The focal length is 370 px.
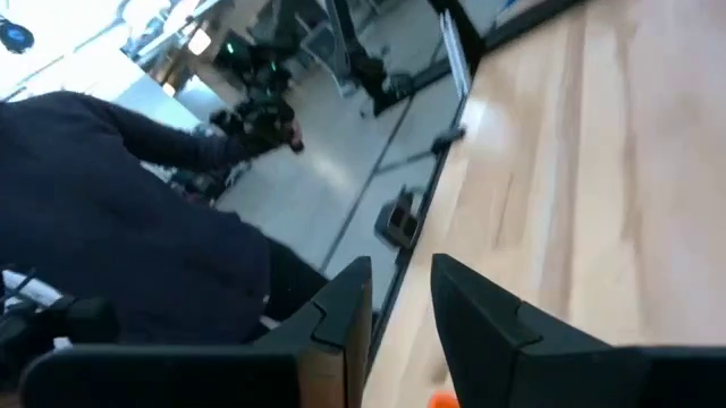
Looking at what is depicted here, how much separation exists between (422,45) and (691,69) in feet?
9.70

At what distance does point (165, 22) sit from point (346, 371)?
5181 mm

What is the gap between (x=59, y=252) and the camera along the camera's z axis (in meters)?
0.44

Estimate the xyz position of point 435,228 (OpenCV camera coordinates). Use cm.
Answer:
(8.7, 2.8, 45.1)

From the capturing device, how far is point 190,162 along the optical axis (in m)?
0.68

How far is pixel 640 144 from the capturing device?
32.7 centimetres

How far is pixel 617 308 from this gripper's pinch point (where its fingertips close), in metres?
0.22

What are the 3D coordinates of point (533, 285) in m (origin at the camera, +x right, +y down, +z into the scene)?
(0.142, 0.067, 0.307)

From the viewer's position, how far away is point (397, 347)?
36.4 cm

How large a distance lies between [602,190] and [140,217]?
22.29 inches

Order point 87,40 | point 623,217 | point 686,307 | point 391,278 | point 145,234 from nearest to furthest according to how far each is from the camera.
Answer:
point 686,307, point 623,217, point 391,278, point 145,234, point 87,40

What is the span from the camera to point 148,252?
0.51 metres

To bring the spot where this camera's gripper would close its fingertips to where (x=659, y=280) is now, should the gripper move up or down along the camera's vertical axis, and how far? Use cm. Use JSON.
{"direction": "down", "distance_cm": 3.2}

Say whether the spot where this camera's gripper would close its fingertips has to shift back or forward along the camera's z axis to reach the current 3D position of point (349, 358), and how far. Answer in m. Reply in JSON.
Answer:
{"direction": "back", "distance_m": 0.047}

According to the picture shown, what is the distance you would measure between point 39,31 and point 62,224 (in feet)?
15.26

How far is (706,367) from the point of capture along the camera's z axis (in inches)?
1.35

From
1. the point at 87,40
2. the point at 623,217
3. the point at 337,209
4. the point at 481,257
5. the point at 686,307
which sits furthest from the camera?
the point at 87,40

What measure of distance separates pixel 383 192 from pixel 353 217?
10.79 inches

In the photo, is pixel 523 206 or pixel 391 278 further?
pixel 391 278

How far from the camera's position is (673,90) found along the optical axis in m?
0.34

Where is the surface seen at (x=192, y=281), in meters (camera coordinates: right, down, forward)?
(-0.255, 0.113, 0.541)

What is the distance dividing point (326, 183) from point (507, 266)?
3.02 meters

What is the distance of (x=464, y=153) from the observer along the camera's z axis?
51.6 cm

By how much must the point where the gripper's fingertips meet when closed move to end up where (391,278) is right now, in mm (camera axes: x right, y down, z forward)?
(23, 70, 335)

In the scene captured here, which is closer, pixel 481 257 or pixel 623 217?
pixel 623 217

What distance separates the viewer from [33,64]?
3639 mm

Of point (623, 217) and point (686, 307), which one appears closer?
point (686, 307)
